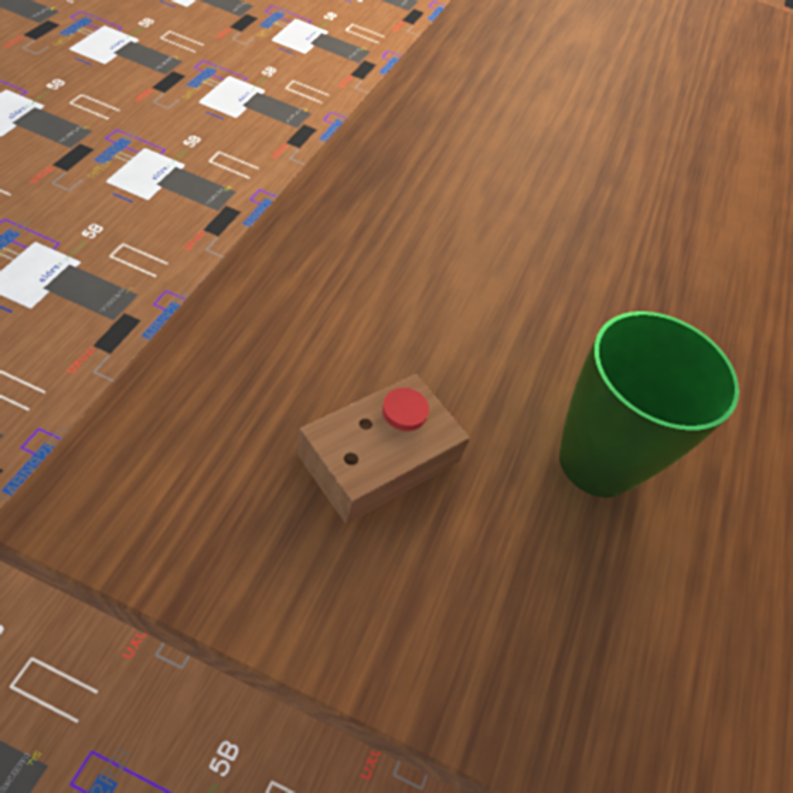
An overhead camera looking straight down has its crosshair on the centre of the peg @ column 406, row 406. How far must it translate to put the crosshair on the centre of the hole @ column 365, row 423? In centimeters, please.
2.7 cm
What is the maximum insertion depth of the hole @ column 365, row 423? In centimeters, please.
0.6 cm
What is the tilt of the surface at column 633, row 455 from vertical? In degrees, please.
7 degrees
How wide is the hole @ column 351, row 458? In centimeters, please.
0.9 cm
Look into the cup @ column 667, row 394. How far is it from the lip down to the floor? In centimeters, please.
9.8 cm
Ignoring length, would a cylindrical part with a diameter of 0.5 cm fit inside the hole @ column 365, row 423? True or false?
True
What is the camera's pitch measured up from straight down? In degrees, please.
38 degrees
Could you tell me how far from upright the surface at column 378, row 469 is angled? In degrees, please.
90 degrees
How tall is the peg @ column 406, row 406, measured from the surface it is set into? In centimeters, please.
0.6 cm
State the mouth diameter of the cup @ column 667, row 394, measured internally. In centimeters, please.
8.0 cm
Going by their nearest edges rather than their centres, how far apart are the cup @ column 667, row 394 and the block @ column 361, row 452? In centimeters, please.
6.2 cm
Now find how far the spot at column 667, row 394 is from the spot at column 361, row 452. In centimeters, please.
20.0 cm
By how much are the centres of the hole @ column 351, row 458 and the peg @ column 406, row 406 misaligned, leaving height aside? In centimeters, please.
5.0 cm
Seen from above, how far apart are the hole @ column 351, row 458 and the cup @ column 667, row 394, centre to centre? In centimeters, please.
17.2 cm
